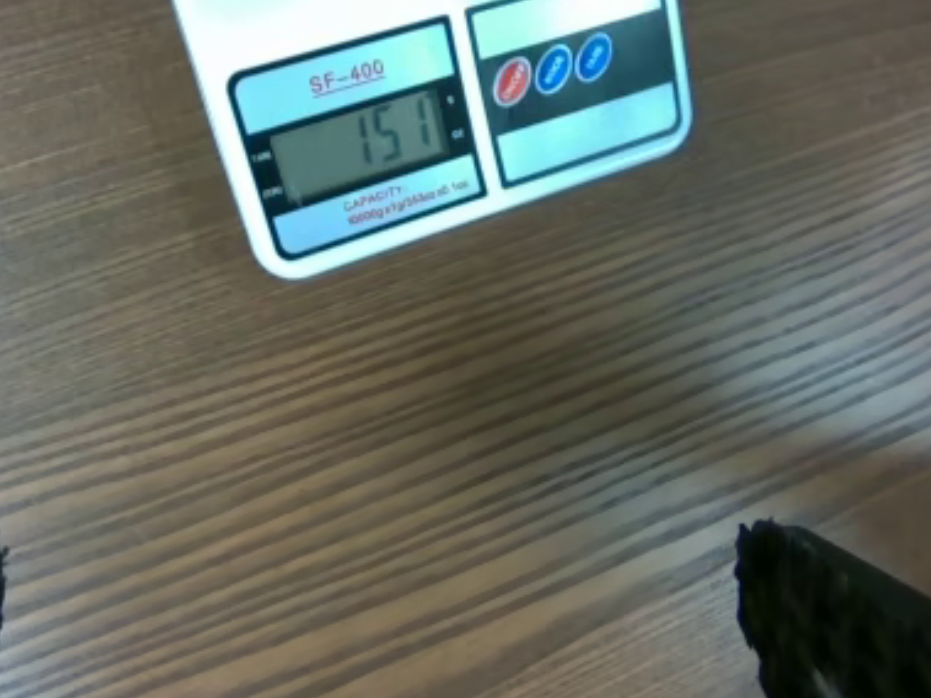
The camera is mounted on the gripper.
**Where does the scale located at <445, 74> sit laterally compared with the fingertips?**
Right: 17 mm.

**Would the gripper still be short of the grey display located at <379, 138> after advancing 200 mm in the direction it points? True or false?**
False.

**In this picture, how far from the camera is the scale located at <445, 74>?**
236 mm.

**If the end effector should aim straight at the grey display located at <379, 138>, what in-plane move is needed?**
Left: 3 mm, up: 6 mm.

**wrist camera: gripper needs up or down to point at the scale located at <445, 74>?**
Up.

